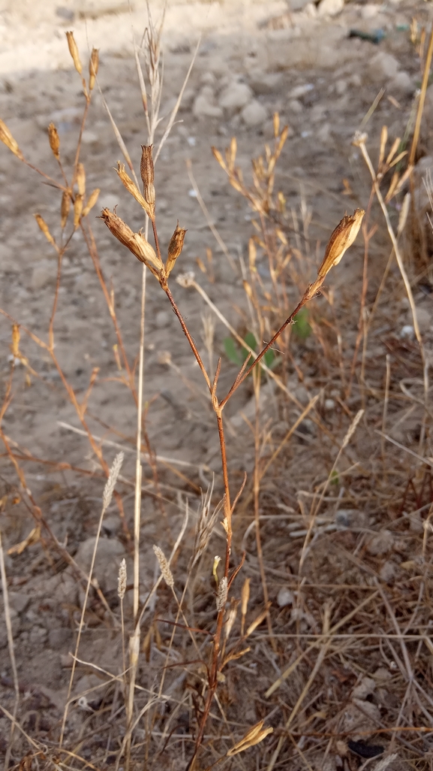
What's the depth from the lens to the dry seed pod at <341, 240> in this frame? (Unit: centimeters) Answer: 13.8
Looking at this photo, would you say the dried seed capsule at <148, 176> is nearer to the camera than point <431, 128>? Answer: Yes.
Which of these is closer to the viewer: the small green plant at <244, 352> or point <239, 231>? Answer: small green plant at <244, 352>
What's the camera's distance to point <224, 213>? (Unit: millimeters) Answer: 576
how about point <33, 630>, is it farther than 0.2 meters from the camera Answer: Yes.
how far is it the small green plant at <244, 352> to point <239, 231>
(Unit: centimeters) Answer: 17.4
